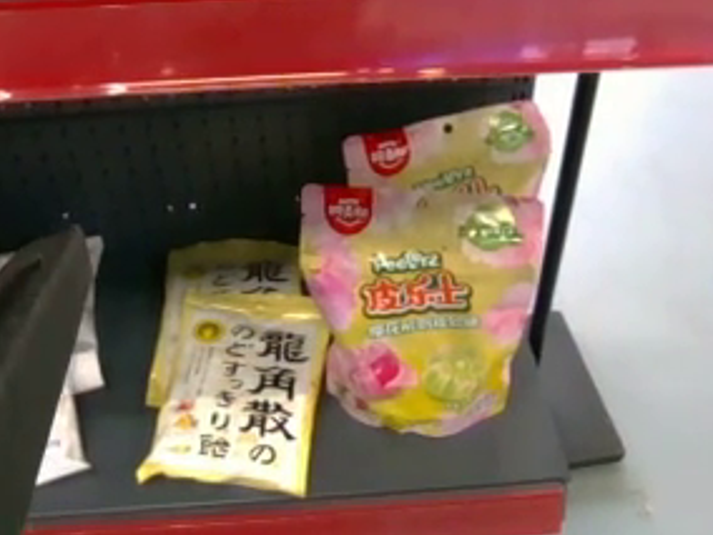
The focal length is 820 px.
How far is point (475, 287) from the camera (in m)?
0.585
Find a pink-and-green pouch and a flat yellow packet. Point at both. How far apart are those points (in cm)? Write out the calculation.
Pink-and-green pouch: at (430, 285), depth ≈ 59.2 cm
Flat yellow packet: at (242, 370), depth ≈ 68.3 cm
Difference in the image plane ≈ 16.2 cm
Depth difference = 68.3 - 59.2 = 9.1 cm
Total distance = √(difference in the image plane² + depth difference²) = √(16.2² + 9.1²) = 18.6 cm
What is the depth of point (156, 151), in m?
0.737
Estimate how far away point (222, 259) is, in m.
0.790
